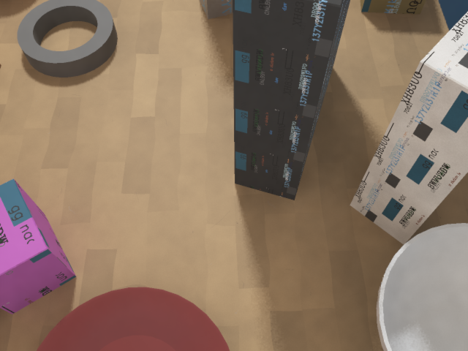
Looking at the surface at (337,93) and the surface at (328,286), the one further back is the surface at (337,93).
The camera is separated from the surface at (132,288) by 39.6 cm.
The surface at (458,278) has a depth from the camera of 40.6 cm.
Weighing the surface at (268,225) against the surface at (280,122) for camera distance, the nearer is the surface at (280,122).
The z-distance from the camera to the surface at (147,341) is 39.0 cm.
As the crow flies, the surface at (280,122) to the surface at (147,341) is 21.5 cm.
